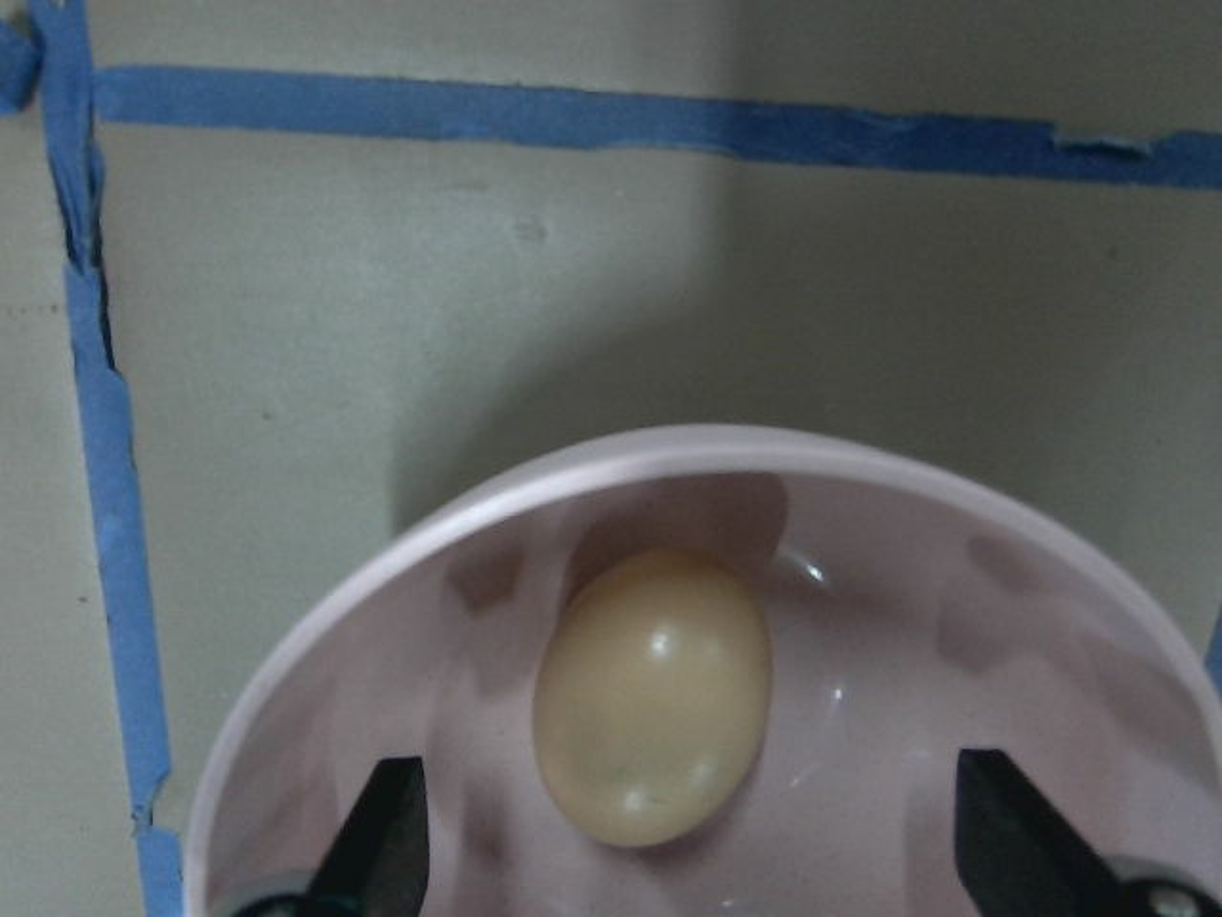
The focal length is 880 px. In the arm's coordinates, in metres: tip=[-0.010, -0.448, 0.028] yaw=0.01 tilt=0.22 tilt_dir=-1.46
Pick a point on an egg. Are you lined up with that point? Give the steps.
Egg: at (653, 698)
Spot straight below the gripper: (684, 777)
Gap right in the image ≈ -0.006 m
Gap up in the image ≈ 0.015 m
Image right, in the arm's axes = (cos(yaw), sin(yaw)) = (cos(0.01), sin(0.01)) = (1.000, 0.010)
Image up, in the arm's axes = (-sin(yaw), cos(yaw)) = (-0.010, 1.000)
Move = gap right * image right + gap up * image up = -0.006 * (1.000, 0.010) + 0.015 * (-0.010, 1.000) = (-0.006, 0.015) m
Goal = tip + move = (-0.010, -0.448) + (-0.006, 0.015) = (-0.016, -0.433) m
Length of the move = sqrt((-0.006)^2 + 0.015^2) = 0.016 m
Lined up (within 0.02 m)? 0.016 < 0.02, so yes
